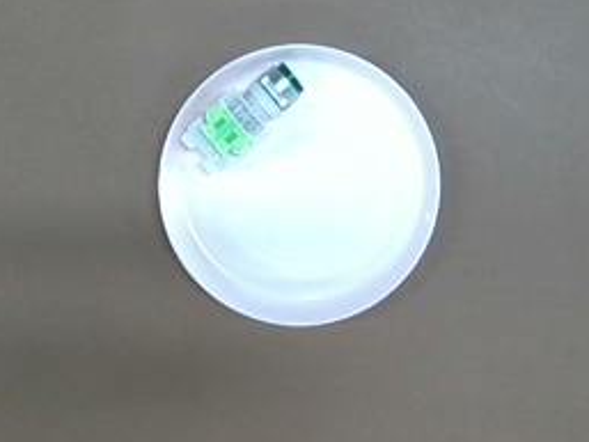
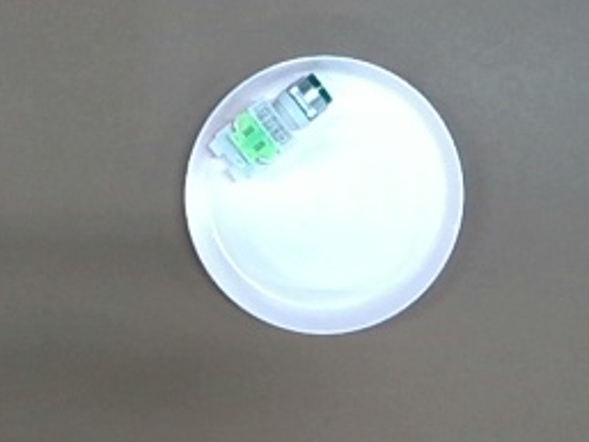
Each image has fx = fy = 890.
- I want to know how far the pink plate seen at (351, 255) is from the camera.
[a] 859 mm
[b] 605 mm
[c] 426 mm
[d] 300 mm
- b
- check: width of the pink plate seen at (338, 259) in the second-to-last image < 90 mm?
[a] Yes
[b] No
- b
